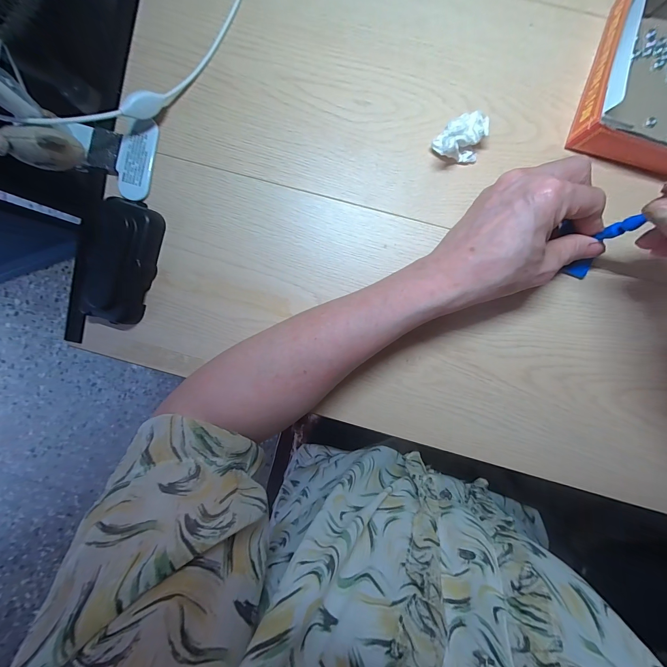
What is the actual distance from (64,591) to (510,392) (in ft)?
1.066

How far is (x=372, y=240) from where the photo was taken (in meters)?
0.275

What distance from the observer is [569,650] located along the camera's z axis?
0.183m

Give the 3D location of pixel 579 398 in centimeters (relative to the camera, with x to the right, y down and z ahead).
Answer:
(22.3, 5.9, 27.7)

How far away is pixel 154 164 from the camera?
0.282m

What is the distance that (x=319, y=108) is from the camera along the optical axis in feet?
0.889

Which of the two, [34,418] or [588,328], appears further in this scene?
[34,418]

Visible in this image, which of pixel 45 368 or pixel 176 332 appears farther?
pixel 45 368

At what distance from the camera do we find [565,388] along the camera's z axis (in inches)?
10.87

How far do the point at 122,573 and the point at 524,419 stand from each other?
0.308 m

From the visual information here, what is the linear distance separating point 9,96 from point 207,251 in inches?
6.35

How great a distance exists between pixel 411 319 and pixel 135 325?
10.13 inches

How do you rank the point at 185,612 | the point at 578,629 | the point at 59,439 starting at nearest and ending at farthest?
the point at 185,612 < the point at 578,629 < the point at 59,439

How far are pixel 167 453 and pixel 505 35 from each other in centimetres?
41.6

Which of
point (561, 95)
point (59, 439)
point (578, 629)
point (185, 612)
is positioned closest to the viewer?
point (185, 612)

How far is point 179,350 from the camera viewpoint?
294 mm

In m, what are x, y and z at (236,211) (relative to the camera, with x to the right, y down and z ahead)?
(-0.090, -0.113, 0.285)

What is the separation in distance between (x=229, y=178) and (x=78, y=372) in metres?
1.133

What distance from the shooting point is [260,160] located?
0.277 meters

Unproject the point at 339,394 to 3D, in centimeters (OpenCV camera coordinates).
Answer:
(0.6, 5.7, 28.6)

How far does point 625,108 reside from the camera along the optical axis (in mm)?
259

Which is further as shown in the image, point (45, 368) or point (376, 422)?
point (45, 368)

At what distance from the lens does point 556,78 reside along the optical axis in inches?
10.10
